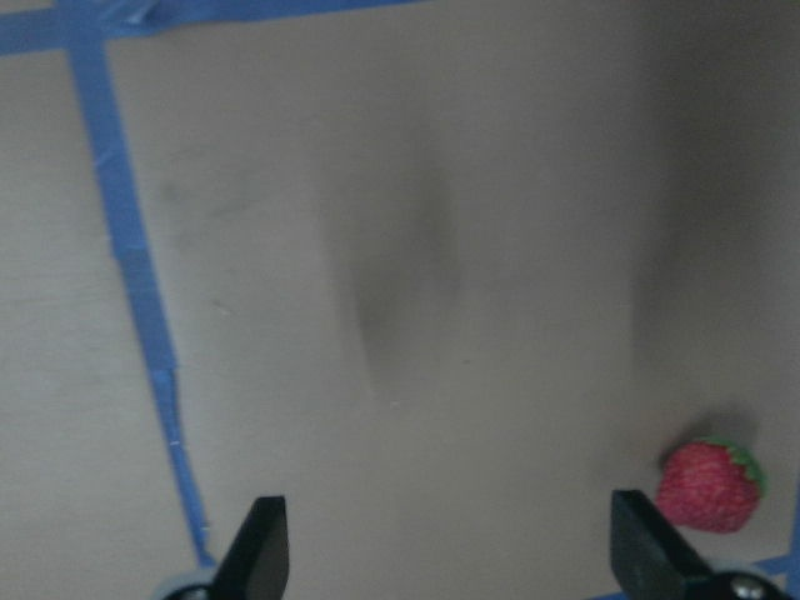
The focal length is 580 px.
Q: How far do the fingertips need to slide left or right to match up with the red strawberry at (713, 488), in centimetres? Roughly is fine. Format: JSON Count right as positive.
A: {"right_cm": 9}
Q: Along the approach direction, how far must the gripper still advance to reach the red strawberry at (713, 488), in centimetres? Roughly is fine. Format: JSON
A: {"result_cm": 4}
